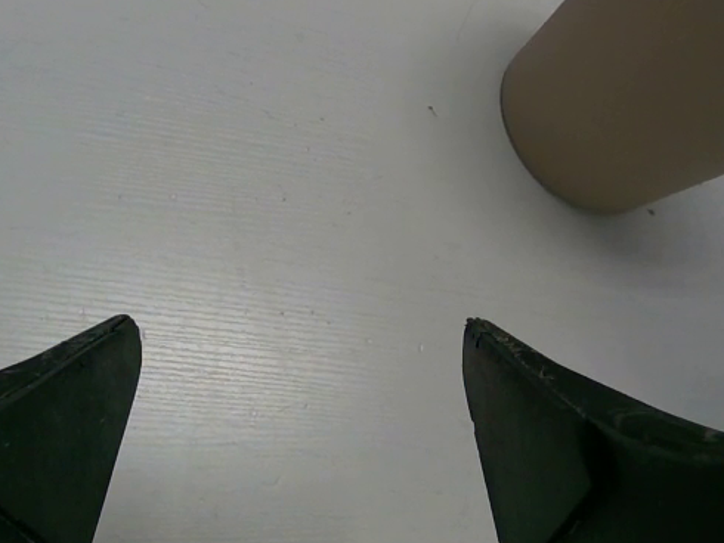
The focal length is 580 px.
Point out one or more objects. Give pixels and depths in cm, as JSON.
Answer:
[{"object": "bin", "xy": [664, 52], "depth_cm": 32.7}]

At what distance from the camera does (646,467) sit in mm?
68

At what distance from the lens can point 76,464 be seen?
10.8 cm

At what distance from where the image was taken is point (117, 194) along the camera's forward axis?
32.0 centimetres

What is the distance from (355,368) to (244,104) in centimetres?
18.2

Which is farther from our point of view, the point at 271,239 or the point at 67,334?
the point at 271,239

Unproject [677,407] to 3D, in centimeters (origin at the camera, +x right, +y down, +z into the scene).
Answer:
(22.8, 9.9, 43.6)

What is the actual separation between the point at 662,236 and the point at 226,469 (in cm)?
38.7

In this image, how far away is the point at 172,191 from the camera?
1.094 ft

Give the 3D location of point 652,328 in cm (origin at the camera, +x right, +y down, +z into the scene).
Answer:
(21.7, 4.3, 45.0)

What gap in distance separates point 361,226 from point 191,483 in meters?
0.183

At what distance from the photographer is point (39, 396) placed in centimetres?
9.3

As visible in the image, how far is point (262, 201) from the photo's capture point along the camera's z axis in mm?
354

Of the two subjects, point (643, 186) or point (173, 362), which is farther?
point (643, 186)

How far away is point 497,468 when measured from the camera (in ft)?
0.402

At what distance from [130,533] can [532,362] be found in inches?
9.63

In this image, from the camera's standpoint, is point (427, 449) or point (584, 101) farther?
point (584, 101)

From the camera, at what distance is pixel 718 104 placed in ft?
1.075
